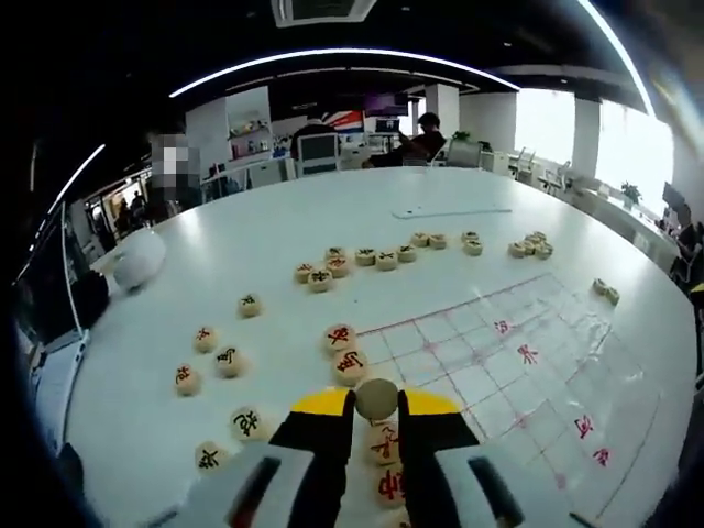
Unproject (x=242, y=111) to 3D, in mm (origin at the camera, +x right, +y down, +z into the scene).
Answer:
(-2027, -2779, 2503)

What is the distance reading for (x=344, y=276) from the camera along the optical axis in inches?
10.25

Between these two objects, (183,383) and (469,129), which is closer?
(183,383)

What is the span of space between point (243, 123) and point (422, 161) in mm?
2882

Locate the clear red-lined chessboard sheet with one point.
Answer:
(517, 374)

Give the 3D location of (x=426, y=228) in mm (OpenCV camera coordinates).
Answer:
(92, -92, 361)

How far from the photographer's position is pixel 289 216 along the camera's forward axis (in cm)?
44.7

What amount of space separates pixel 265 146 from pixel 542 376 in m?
3.874

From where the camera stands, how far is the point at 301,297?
23.5cm

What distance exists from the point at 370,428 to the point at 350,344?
6.6cm

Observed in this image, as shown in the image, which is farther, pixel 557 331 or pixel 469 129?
pixel 469 129

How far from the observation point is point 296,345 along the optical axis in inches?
7.22

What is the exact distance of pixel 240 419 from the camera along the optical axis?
117 millimetres

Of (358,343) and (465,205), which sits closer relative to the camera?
(358,343)

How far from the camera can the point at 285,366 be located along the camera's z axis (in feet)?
0.547

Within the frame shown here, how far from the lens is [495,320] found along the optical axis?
193 millimetres

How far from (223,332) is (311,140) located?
2.492 metres

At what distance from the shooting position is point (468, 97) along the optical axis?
4.202m
